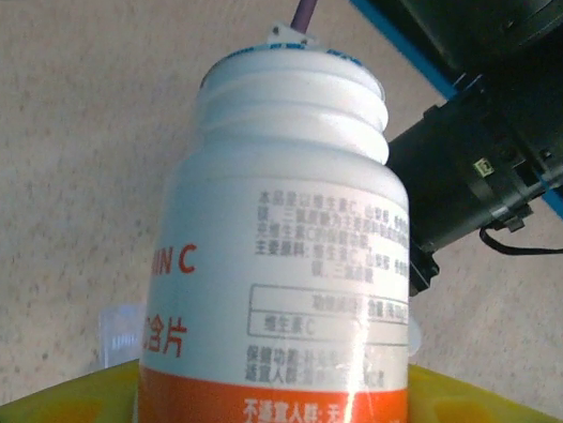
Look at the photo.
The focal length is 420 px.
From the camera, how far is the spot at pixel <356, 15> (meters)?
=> 0.644 meters
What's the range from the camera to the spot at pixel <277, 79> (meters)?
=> 0.062 meters
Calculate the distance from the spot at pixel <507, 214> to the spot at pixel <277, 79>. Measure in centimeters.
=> 15.6 centimeters
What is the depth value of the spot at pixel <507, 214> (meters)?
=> 0.182 meters
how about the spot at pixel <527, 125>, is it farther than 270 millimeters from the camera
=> No
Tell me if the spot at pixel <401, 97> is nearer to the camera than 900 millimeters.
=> Yes
